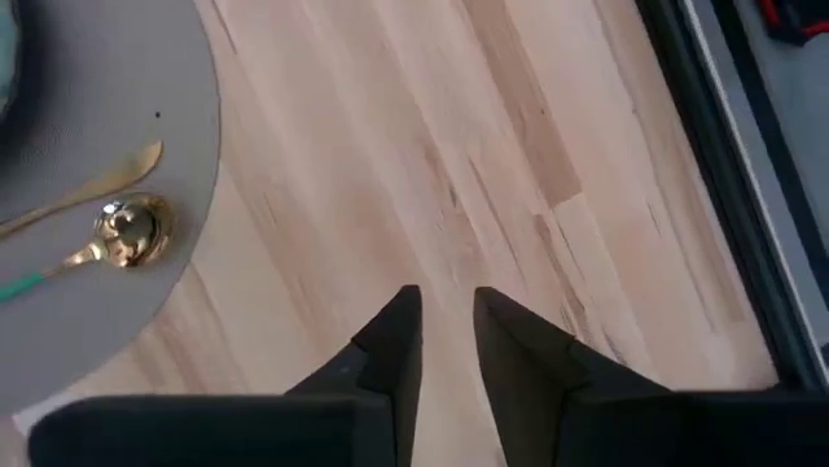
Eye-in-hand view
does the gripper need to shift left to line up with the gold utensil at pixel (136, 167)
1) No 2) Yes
2
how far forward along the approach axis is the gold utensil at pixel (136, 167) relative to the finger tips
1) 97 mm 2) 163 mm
2
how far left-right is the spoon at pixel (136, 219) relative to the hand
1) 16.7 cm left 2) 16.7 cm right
1
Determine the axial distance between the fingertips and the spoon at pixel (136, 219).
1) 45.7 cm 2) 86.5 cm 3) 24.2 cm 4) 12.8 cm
4
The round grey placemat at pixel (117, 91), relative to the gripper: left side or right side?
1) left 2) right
1
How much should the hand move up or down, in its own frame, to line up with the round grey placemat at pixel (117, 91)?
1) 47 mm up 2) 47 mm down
1
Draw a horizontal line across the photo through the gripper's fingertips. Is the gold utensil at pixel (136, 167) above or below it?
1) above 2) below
1
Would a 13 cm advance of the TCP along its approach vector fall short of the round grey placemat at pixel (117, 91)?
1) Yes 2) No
1
